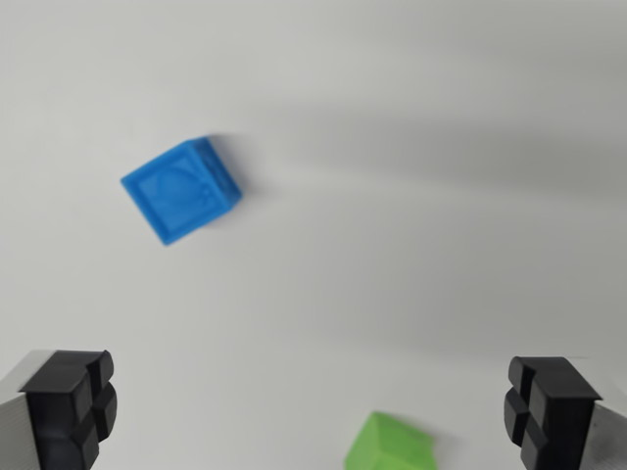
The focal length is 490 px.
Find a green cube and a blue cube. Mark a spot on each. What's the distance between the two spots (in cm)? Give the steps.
Green cube: pixel (391, 446), depth ≈ 39.0 cm
Blue cube: pixel (183, 189), depth ≈ 33.9 cm
Gap across the image ≈ 24.6 cm
Depth gap = 39.0 - 33.9 = 5.1 cm
Straight-line distance = √(gap across the image² + depth gap²) = √(24.6² + 5.1²) = 25.1 cm
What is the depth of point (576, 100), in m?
0.371
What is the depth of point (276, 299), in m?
0.408
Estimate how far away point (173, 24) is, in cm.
36.2
